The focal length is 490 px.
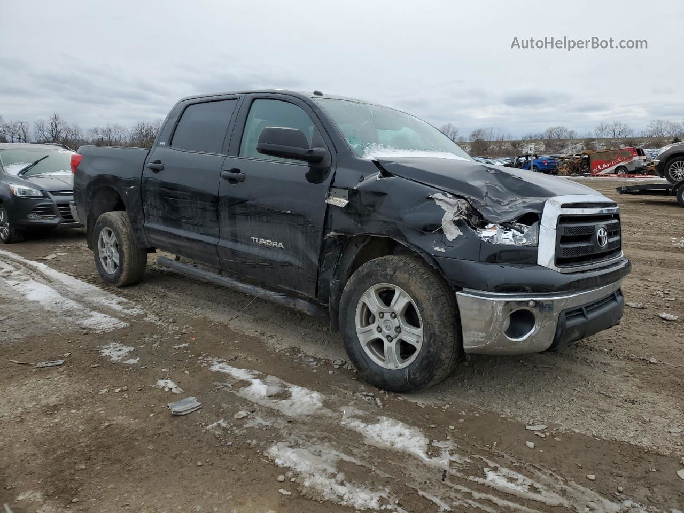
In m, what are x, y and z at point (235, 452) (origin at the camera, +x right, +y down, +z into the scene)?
(-0.54, 1.00, 2.50)

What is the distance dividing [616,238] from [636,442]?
1338 millimetres

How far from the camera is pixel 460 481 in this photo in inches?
90.9

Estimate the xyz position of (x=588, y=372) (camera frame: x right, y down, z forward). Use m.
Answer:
(1.73, 0.82, 3.45)

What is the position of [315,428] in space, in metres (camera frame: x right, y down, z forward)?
(-0.15, 0.96, 2.73)

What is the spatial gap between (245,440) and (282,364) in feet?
3.20

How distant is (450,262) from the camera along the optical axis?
2.77 meters

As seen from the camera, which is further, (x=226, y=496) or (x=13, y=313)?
(x=13, y=313)

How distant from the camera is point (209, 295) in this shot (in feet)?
17.3

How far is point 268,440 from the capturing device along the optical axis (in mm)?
2615

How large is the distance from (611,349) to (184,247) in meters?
3.70

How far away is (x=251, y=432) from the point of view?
8.80 ft

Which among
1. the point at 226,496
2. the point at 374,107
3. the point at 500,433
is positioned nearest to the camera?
the point at 226,496

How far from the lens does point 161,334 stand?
414 centimetres

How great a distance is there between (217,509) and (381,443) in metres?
0.90

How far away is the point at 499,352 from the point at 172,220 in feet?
10.4

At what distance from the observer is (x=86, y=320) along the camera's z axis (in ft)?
14.7

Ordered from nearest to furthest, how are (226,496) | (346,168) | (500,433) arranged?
(226,496) → (500,433) → (346,168)

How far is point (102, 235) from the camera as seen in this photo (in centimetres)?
546

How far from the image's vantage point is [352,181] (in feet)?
10.6

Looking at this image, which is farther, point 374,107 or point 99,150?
point 99,150

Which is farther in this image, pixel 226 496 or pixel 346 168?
pixel 346 168

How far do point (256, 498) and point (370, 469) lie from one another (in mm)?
554
